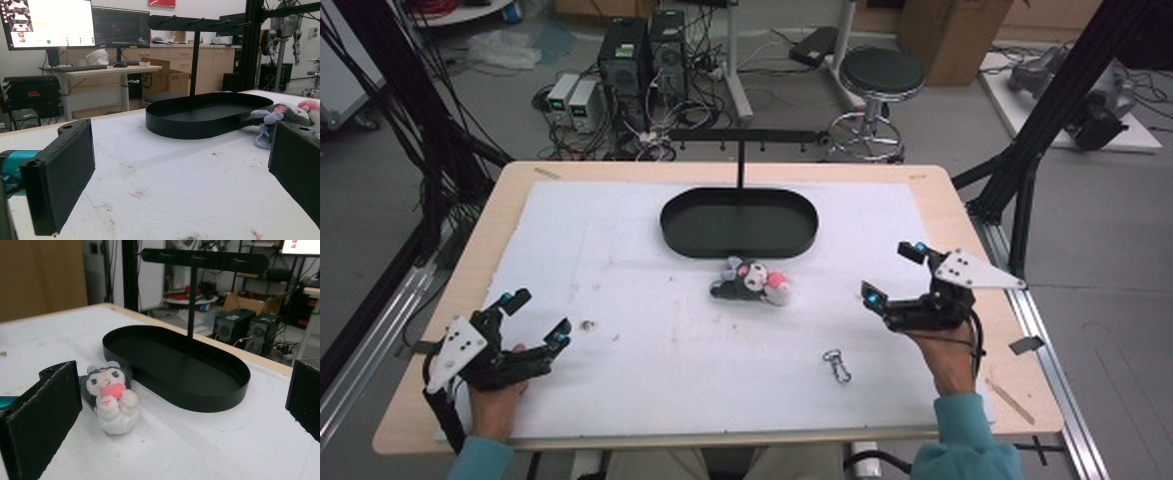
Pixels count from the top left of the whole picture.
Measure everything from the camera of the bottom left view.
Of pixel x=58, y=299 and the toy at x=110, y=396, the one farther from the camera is pixel x=58, y=299.
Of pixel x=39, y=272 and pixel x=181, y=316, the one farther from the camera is pixel x=181, y=316.
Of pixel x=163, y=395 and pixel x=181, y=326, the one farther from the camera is pixel x=181, y=326.
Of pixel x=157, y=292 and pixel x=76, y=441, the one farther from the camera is pixel x=157, y=292.
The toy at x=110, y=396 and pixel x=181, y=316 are 254 centimetres apart.
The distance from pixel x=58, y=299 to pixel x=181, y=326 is 124 centimetres.
